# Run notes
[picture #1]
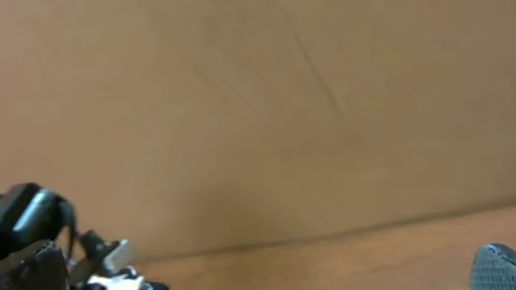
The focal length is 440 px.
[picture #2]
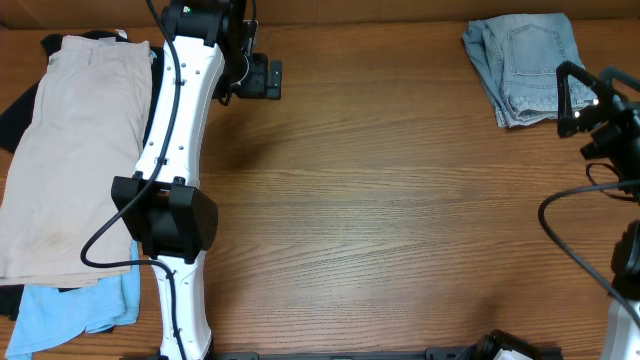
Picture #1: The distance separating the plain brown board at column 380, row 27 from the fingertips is 43.8 cm.
